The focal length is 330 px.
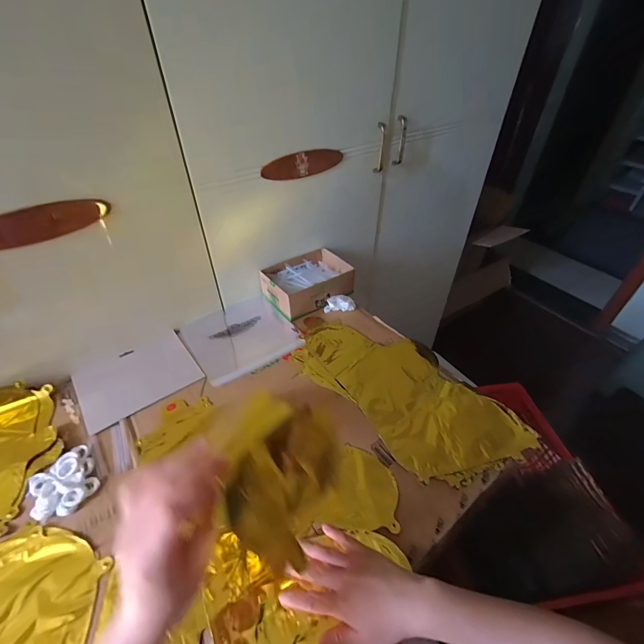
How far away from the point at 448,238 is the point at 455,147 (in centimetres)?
32.1

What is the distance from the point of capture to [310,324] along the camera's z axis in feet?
2.38

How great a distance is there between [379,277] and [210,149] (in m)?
0.95

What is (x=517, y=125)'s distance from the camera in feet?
5.88

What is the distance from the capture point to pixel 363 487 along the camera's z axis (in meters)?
0.47

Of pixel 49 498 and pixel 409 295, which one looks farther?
pixel 409 295

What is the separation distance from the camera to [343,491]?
0.47 metres

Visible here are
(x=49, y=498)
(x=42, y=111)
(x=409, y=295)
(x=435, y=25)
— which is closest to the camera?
(x=49, y=498)

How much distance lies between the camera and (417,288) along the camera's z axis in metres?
1.46

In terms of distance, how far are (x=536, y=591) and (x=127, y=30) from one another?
129.0 centimetres

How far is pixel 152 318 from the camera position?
2.155 feet

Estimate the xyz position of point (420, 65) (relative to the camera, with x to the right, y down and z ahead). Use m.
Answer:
(0.327, -0.854, 1.115)

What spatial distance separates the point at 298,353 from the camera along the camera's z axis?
0.66 meters

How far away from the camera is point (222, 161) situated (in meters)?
0.67

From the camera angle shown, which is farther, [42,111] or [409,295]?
[409,295]

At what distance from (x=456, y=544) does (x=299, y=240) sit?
2.528 feet

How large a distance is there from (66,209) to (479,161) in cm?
114.0

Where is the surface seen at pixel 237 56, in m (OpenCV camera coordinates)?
(-0.147, -0.460, 0.581)

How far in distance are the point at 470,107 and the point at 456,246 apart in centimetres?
46.1

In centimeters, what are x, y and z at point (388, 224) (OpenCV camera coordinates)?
(27.2, -39.7, 136.9)

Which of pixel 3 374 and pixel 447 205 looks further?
pixel 447 205

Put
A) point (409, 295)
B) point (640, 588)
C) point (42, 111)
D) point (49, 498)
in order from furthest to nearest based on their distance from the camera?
point (409, 295), point (640, 588), point (42, 111), point (49, 498)

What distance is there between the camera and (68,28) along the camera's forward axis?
0.54m
